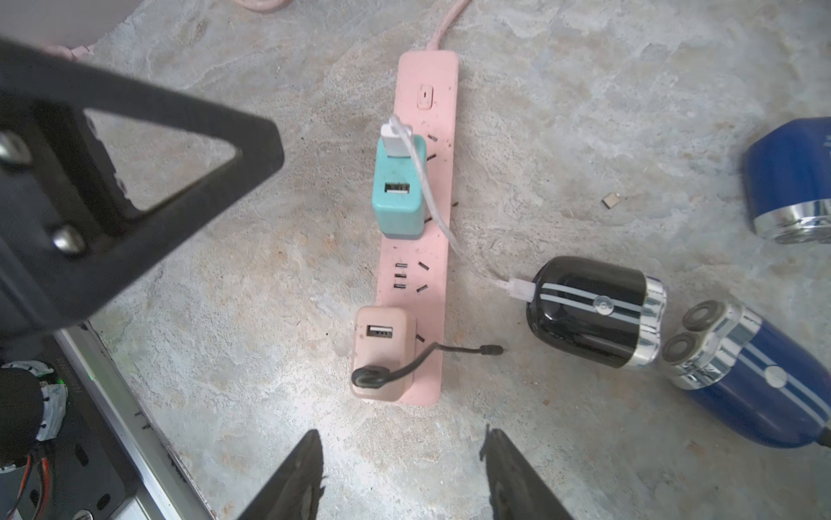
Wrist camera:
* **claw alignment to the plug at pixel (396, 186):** left 0.2 in and up 2.2 in
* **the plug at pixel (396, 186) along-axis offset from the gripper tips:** 4.0 in
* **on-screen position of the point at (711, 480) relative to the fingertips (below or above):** below
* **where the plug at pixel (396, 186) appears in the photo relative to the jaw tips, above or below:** above
